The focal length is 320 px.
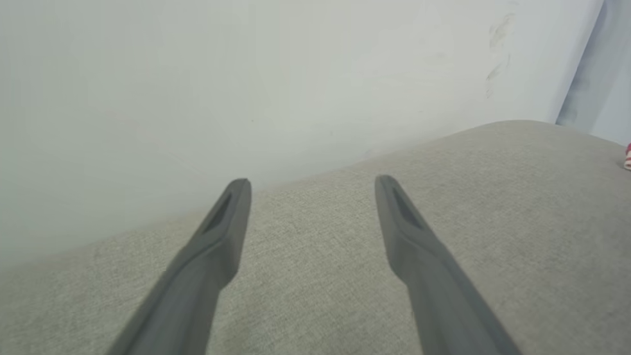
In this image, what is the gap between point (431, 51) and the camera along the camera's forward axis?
0.530 m

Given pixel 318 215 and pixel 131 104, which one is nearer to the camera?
pixel 318 215

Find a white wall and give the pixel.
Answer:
(240,58)

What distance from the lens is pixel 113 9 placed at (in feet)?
0.939

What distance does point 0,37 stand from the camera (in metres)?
0.255

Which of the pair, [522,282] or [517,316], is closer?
[517,316]

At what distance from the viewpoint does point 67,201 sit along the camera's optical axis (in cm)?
34.1

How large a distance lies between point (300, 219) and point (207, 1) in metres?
0.251

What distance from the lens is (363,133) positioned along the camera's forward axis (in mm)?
529

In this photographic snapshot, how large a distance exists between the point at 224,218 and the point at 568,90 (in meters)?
1.189

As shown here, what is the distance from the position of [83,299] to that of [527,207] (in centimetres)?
32.2

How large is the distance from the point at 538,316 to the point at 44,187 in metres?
0.432

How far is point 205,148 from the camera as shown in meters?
0.394

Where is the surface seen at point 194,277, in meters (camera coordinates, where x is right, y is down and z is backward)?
(-0.027, 0.022, -0.071)

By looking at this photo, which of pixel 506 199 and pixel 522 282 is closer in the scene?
pixel 522 282

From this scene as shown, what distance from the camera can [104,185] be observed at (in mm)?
352

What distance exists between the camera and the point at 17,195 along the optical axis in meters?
0.314

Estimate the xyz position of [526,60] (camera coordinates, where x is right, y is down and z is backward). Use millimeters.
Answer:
(501, -277, -704)
